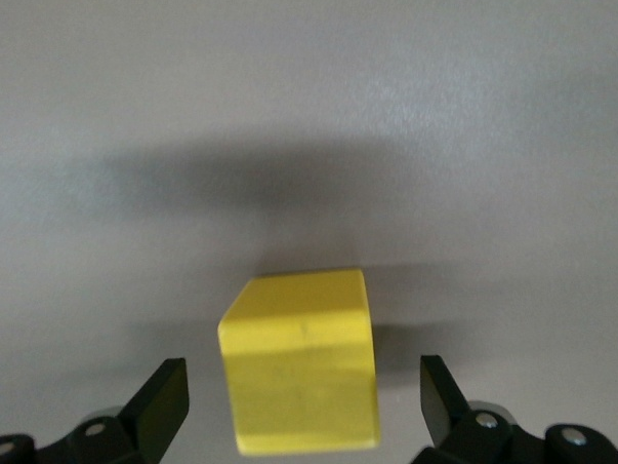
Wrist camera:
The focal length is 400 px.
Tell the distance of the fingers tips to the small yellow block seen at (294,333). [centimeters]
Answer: 4
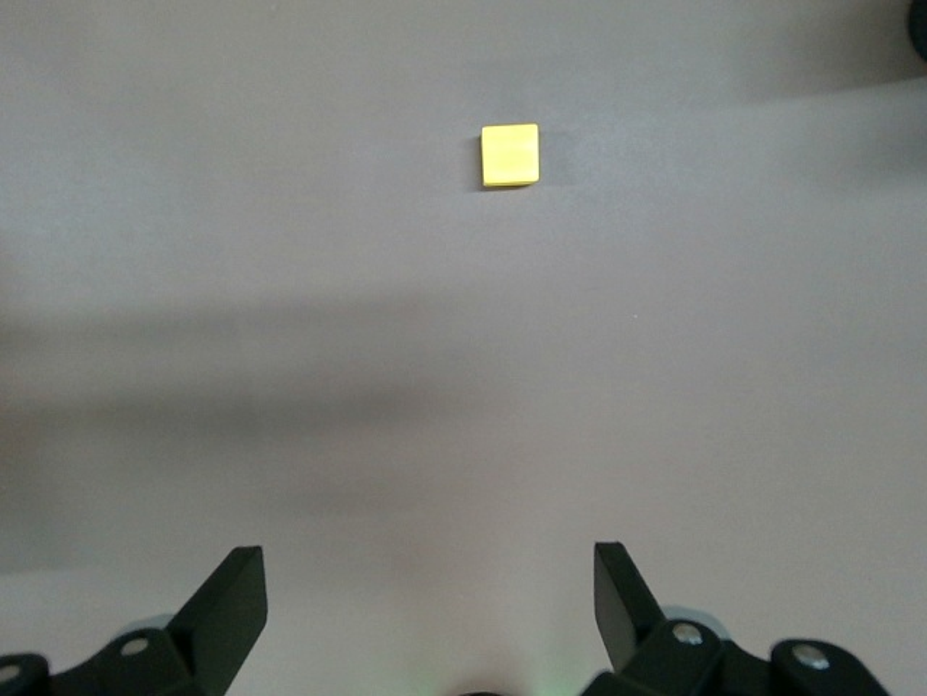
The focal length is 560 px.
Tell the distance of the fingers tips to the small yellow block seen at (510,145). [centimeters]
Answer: 41
